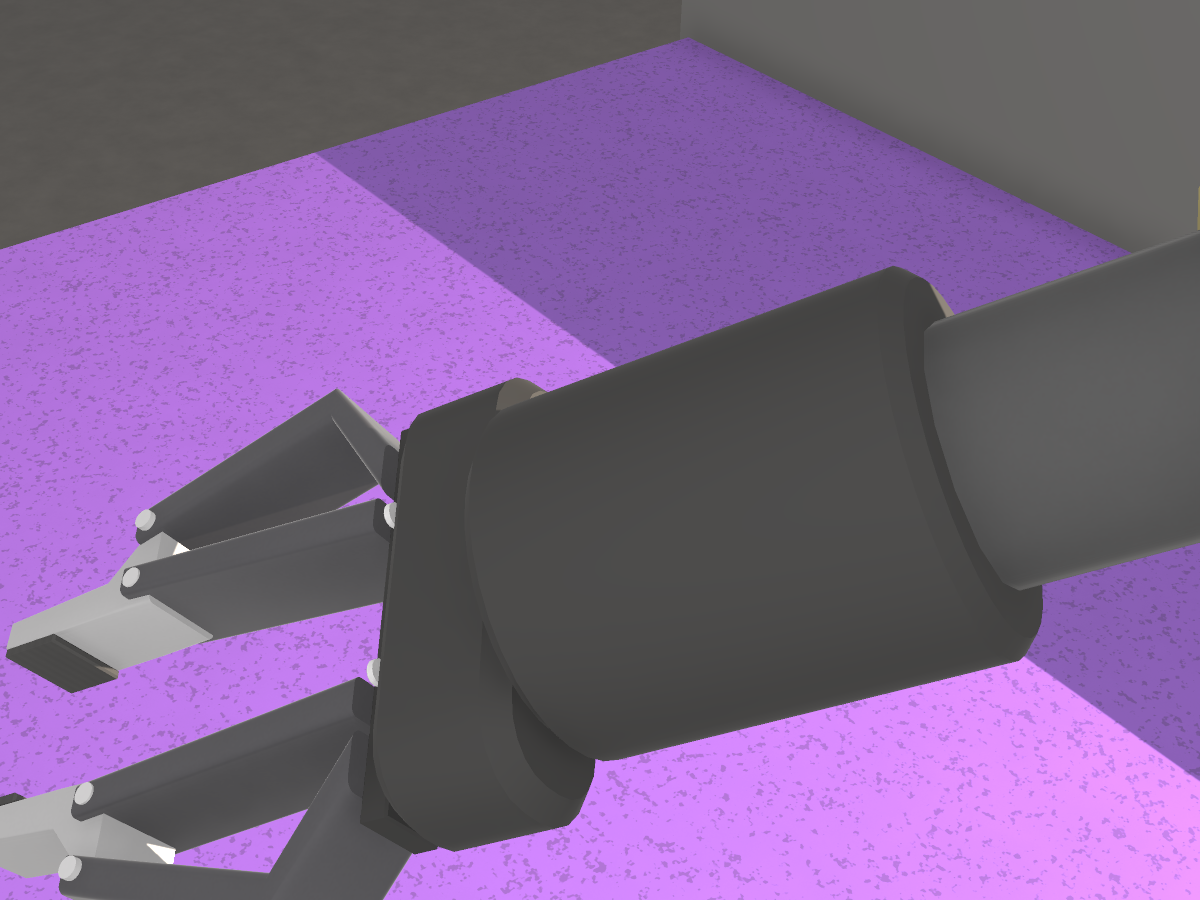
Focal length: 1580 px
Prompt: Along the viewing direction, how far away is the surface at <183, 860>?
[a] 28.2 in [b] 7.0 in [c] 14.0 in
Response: a

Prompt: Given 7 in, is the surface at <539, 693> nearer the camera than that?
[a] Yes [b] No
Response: b

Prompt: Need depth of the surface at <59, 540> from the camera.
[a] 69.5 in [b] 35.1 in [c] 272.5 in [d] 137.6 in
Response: b

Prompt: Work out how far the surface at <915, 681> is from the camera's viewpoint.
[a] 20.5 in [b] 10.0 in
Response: b

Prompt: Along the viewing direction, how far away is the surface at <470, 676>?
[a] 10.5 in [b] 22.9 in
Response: a

